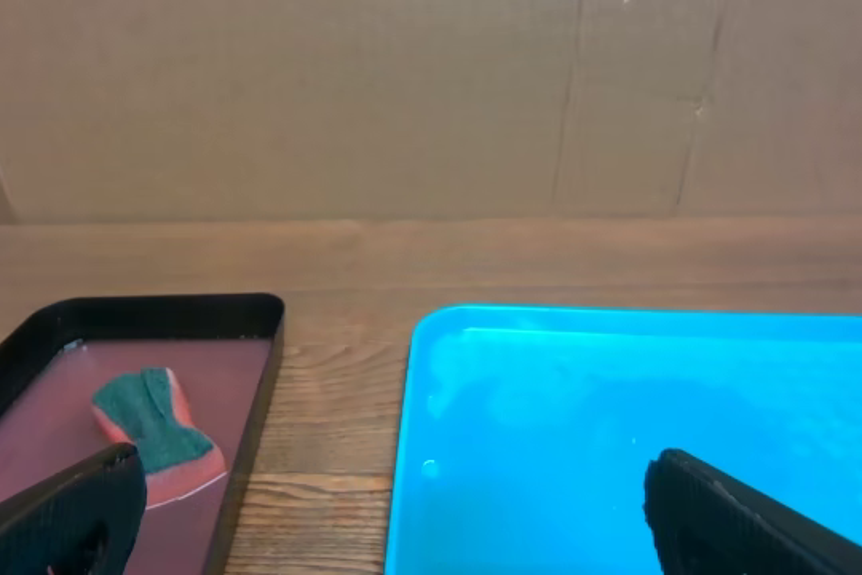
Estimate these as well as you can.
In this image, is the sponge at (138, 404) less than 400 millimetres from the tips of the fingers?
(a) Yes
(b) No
a
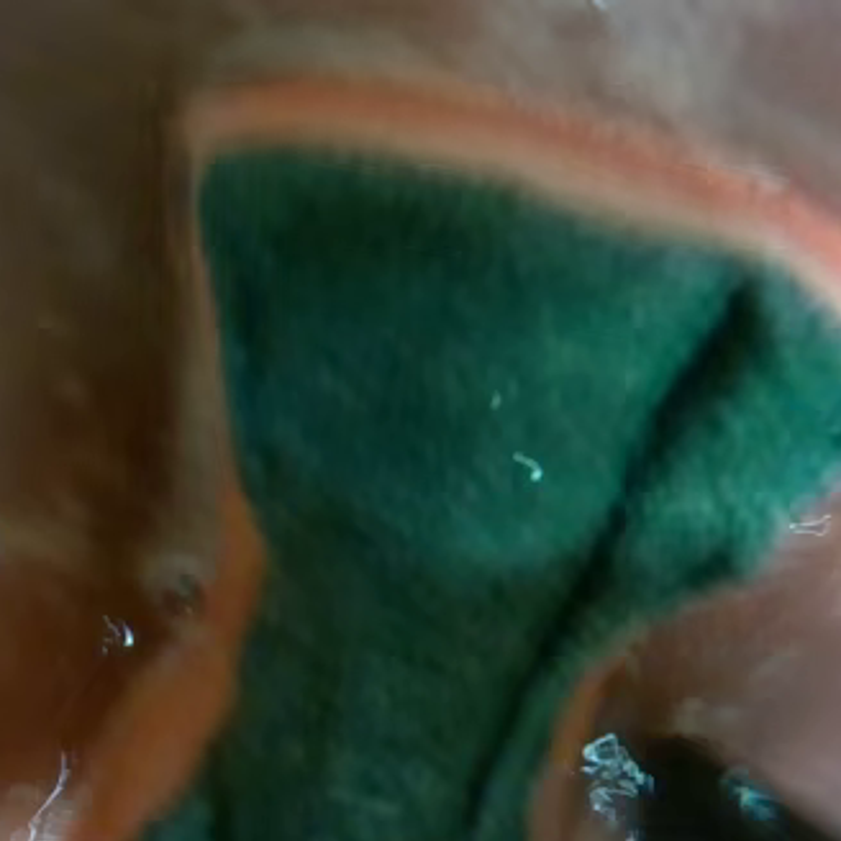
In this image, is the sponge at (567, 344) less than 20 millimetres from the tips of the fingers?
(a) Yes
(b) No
b
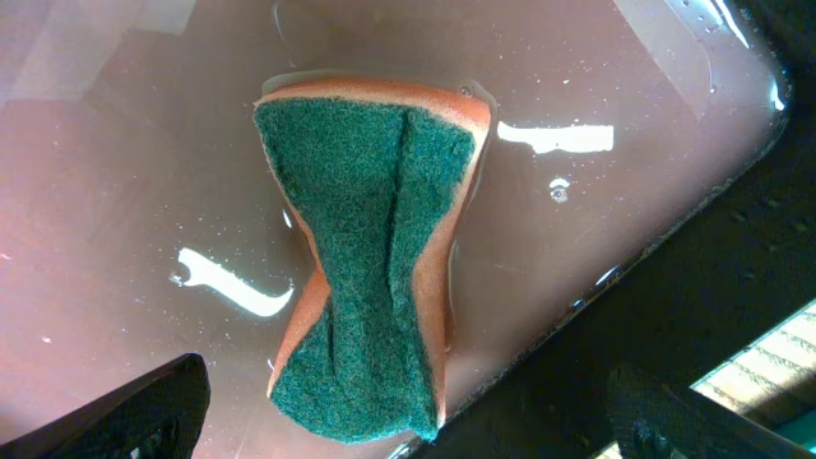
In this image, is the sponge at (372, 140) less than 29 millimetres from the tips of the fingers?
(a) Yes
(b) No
b
